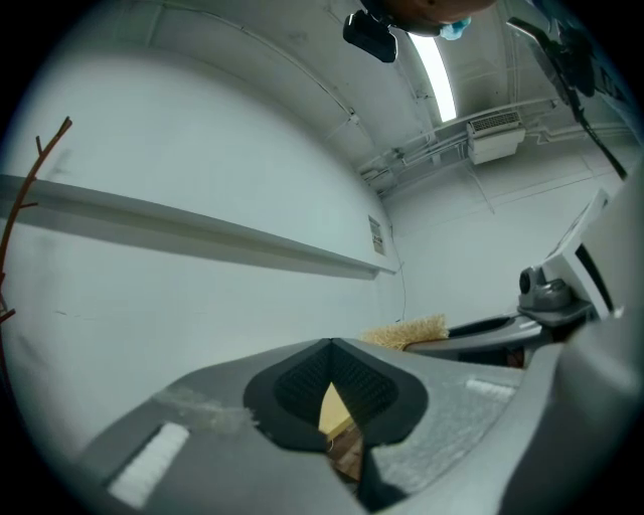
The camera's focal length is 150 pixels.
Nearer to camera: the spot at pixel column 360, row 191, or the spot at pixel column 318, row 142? spot at pixel column 318, row 142
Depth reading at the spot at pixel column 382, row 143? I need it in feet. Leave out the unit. 5.5
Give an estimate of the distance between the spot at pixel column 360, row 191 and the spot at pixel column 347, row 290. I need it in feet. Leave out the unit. 4.4
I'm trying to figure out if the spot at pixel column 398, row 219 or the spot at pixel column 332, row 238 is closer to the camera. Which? spot at pixel column 332, row 238
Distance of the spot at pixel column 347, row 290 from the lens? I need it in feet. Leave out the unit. 4.7
